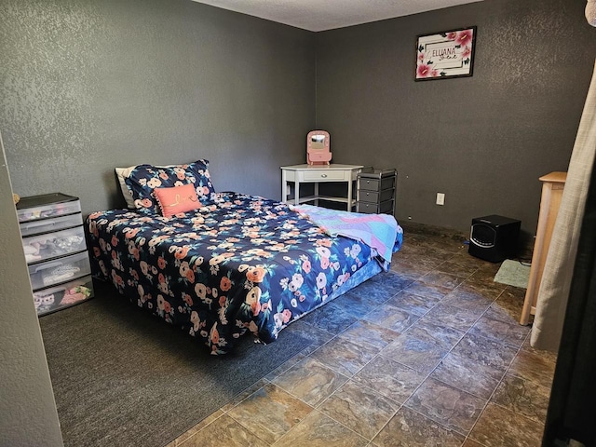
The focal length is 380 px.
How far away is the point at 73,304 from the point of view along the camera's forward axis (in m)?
2.69

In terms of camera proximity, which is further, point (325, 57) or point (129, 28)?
point (325, 57)

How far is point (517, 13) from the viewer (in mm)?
3416

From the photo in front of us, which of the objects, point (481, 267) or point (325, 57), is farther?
point (325, 57)

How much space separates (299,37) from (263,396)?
416 cm

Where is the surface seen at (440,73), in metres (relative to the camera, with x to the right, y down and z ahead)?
(1.48, -1.55, 3.93)

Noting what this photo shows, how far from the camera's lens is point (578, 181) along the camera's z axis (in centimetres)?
62

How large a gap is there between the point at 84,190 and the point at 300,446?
102 inches

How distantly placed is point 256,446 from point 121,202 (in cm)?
251

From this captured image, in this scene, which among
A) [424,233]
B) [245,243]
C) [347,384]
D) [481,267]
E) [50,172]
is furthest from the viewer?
[424,233]

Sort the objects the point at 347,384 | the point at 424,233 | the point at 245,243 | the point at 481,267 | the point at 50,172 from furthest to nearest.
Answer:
the point at 424,233 → the point at 481,267 → the point at 50,172 → the point at 245,243 → the point at 347,384

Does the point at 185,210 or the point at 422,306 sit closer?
the point at 422,306

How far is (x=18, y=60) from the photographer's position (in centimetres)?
257

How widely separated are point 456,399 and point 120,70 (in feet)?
10.8

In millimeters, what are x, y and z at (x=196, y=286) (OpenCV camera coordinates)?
(-557, 347, 2096)

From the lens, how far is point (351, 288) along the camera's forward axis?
2758mm

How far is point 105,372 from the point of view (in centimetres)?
194

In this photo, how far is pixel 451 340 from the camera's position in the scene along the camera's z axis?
223 cm

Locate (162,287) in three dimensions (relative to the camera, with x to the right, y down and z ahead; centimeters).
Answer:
(-83, 39, 233)

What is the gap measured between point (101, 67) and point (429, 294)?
122 inches

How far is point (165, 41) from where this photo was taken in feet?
11.1

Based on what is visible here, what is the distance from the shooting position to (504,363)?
2002 millimetres

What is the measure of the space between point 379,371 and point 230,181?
9.05ft
